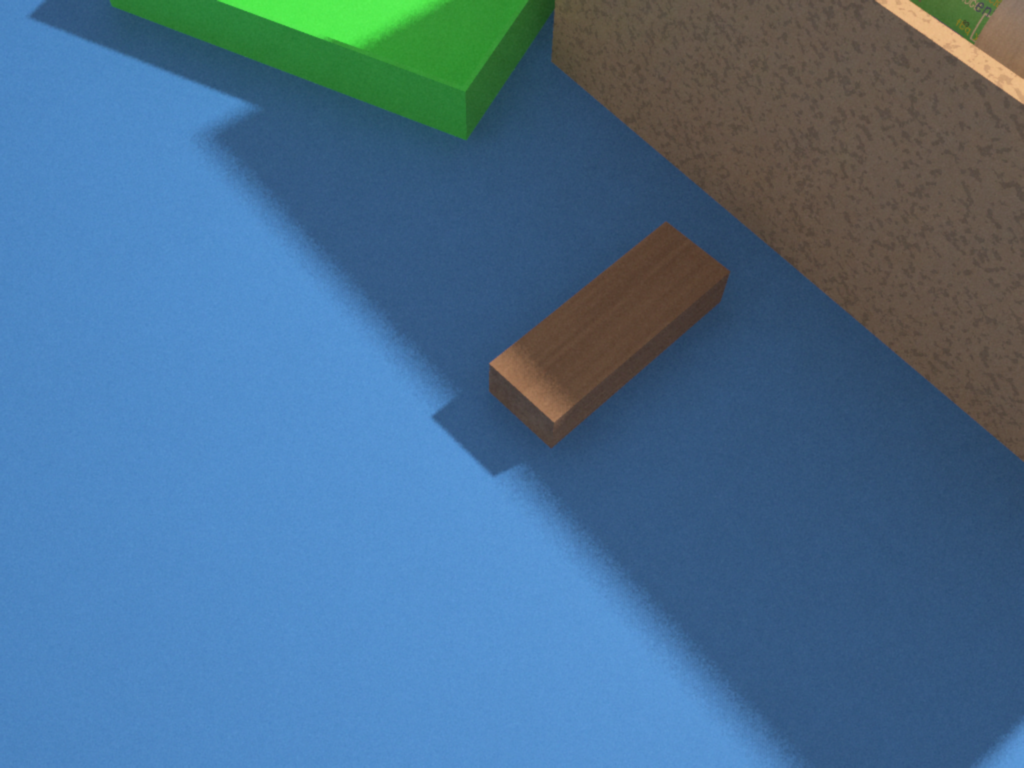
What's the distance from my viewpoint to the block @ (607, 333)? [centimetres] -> 37.5
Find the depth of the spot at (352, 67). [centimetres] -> 43.8
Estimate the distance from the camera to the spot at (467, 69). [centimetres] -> 45.8
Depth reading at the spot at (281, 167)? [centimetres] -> 43.4
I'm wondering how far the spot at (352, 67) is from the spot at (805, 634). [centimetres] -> 27.3
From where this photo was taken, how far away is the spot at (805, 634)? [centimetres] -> 34.3
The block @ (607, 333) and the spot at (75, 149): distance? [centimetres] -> 22.8
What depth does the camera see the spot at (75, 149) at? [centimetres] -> 43.6
